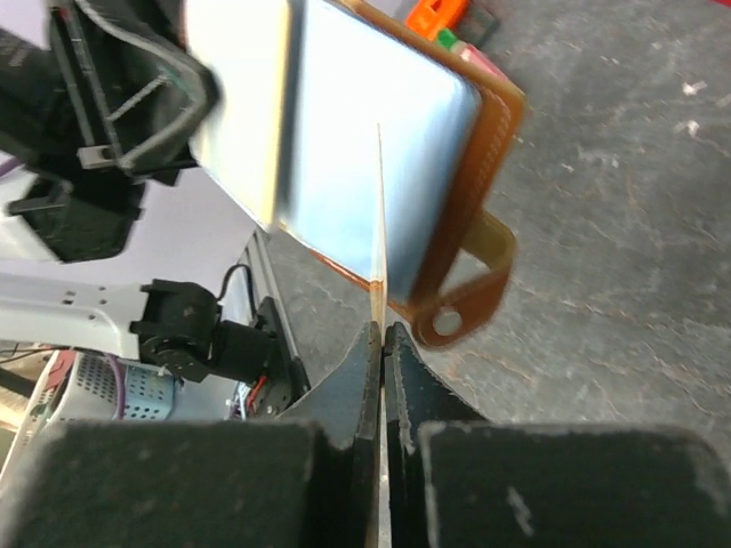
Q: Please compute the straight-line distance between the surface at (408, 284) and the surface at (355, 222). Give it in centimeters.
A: 3
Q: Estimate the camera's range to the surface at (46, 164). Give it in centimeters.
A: 31
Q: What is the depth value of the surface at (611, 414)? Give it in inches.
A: 9
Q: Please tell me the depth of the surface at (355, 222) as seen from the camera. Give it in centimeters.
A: 17
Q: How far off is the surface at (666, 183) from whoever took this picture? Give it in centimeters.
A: 25
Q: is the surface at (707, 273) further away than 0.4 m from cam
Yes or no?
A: No
